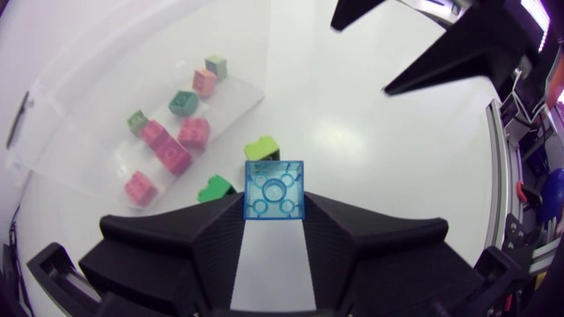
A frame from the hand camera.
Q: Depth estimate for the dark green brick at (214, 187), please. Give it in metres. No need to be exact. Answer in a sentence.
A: The distance between the lens and the dark green brick at (214, 187) is 0.18 metres.
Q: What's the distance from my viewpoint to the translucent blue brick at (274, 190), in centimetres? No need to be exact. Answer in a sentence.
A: The range from the camera to the translucent blue brick at (274, 190) is 10 centimetres.
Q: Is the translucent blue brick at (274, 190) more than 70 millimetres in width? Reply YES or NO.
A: NO
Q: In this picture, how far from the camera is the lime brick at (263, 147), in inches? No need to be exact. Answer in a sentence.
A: In camera coordinates, the lime brick at (263, 147) has a depth of 8 inches.
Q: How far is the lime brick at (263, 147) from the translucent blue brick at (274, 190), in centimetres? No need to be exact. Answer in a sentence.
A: The translucent blue brick at (274, 190) lies at a distance from the lime brick at (263, 147) of about 9 centimetres.
